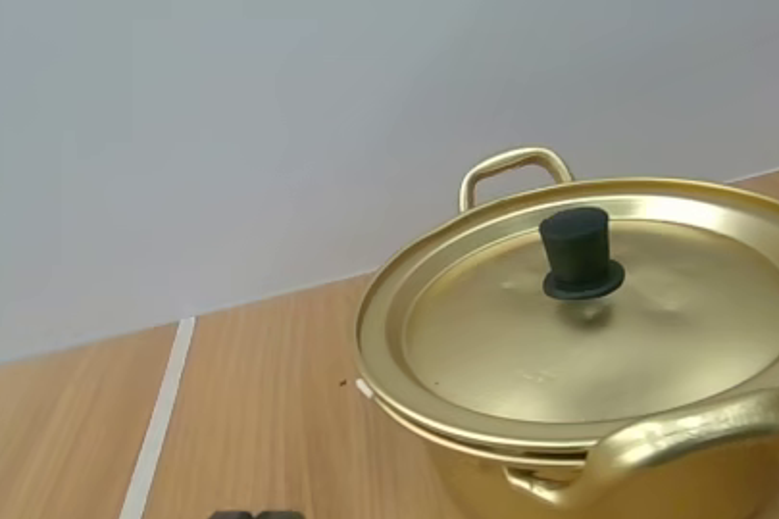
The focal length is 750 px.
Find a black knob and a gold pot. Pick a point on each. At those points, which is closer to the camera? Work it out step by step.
Black knob: at (581, 254), depth ≈ 24.8 cm
Gold pot: at (612, 493), depth ≈ 19.5 cm
Compare the depths: 19.5 < 24.8
Closer: gold pot
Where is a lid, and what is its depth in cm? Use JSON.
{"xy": [612, 308], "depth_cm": 24.7}
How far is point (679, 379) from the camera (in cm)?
21.9
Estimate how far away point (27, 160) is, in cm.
44.0
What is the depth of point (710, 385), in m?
0.214
